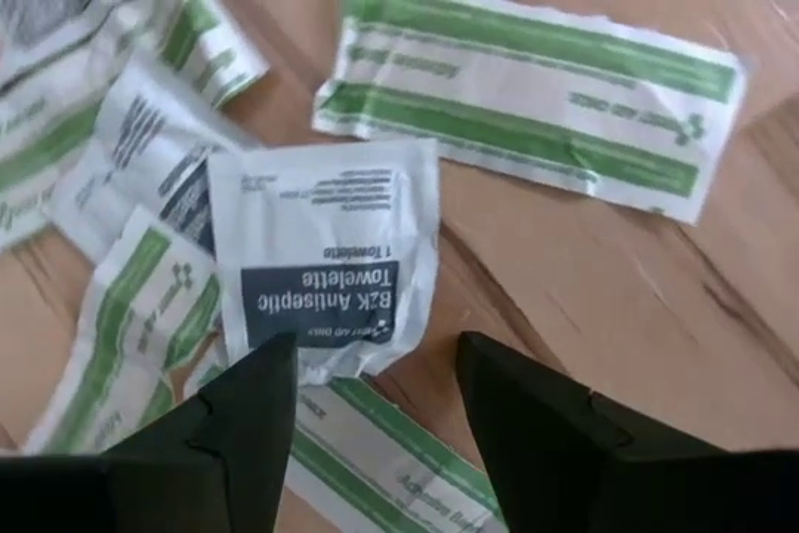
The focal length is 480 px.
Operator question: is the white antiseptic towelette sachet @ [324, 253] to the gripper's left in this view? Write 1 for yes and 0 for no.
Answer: 1
